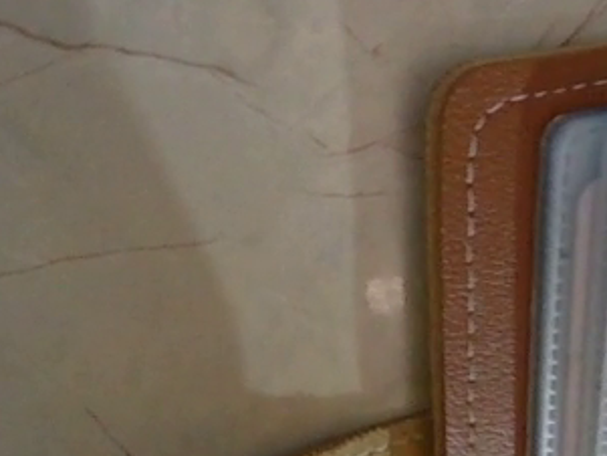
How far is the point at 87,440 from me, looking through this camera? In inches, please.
3.3 inches
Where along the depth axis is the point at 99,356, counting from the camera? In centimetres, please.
8.1 centimetres
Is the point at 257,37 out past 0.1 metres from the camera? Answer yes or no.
No
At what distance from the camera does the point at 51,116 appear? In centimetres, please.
7.1 centimetres
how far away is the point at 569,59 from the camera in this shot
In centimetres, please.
7.8 centimetres
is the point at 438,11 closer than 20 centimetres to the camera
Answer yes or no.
Yes
